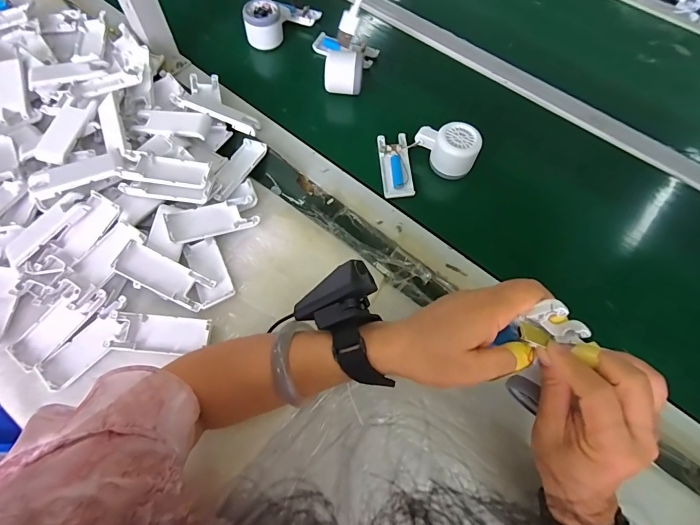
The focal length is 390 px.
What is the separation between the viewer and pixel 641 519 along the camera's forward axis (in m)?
0.375

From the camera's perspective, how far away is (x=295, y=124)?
578 millimetres

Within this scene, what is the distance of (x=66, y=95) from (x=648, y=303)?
34.88 inches

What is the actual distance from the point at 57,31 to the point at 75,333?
523mm

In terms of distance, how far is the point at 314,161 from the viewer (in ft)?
1.759

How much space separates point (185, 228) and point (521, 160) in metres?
0.634

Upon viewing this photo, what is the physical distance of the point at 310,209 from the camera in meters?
0.504

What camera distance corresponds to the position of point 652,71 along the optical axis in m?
0.650

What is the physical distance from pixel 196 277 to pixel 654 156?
661 mm

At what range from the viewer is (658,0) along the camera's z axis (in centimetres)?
71.2

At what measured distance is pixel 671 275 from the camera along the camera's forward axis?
1.928 feet

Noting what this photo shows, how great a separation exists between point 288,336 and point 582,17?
30.14 inches

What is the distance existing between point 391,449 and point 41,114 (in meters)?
0.622

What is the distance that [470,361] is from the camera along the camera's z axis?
0.906 ft

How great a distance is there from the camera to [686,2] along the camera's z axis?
2.278 feet

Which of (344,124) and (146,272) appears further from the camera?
(344,124)

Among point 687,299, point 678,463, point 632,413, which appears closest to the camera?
point 632,413

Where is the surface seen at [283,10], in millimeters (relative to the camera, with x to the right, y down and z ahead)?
(-109, -414, 631)

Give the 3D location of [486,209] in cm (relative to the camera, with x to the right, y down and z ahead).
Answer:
(28.2, -11.0, 81.9)

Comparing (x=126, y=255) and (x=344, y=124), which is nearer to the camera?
(x=126, y=255)

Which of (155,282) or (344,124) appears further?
(344,124)

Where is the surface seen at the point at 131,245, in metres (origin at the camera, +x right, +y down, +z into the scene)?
(-0.240, -0.019, 0.426)

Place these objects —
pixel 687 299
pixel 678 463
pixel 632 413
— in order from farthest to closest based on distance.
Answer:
pixel 687 299
pixel 678 463
pixel 632 413
